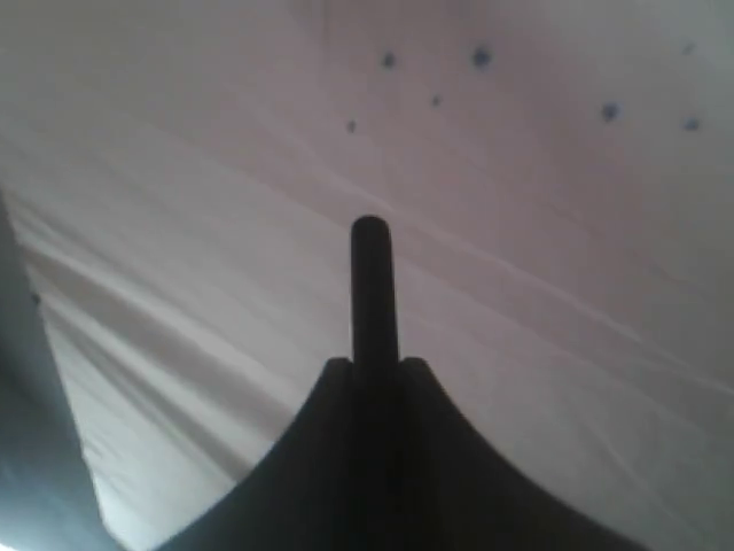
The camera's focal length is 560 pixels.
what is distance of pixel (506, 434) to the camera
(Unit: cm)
52.8 centimeters
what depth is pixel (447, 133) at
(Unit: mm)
382 millimeters
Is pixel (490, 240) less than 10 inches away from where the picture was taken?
no
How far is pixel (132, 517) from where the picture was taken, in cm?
172.3 centimeters
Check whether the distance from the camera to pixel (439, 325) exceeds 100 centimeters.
no
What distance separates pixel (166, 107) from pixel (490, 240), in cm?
32.3 centimeters
